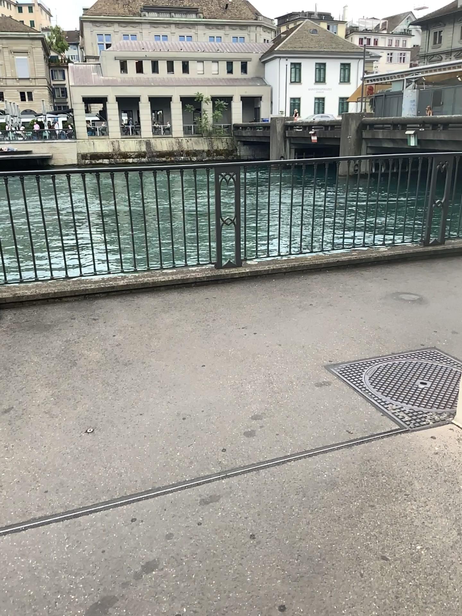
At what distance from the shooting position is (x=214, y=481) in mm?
2182

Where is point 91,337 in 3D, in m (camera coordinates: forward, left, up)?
(3.73, 1.01, -0.26)

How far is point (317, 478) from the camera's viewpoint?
2.17m

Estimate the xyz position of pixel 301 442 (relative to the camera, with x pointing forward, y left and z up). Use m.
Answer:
(2.42, -0.33, -0.67)

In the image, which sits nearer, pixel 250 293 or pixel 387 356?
pixel 387 356

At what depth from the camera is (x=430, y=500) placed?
6.67 feet

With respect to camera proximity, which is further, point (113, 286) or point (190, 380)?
point (113, 286)

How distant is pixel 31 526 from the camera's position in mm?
1981

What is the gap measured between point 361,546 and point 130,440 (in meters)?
1.18

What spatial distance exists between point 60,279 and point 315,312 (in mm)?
2398

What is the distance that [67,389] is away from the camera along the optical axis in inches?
118

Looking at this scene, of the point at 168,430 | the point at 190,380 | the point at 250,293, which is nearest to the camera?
the point at 168,430

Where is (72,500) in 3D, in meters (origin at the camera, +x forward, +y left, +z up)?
(2.11, 0.65, -0.82)

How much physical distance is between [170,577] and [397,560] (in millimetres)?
774

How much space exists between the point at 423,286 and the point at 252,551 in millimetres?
3491

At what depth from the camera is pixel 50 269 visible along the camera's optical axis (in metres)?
4.82

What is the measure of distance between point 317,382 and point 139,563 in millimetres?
1531

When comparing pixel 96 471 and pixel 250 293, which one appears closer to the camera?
pixel 96 471

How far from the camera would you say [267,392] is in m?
2.91

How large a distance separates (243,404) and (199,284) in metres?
2.20

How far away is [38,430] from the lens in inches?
102

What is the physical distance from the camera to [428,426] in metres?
2.52

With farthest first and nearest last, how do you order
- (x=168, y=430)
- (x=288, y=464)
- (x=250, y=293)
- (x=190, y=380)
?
(x=250, y=293) > (x=190, y=380) > (x=168, y=430) > (x=288, y=464)
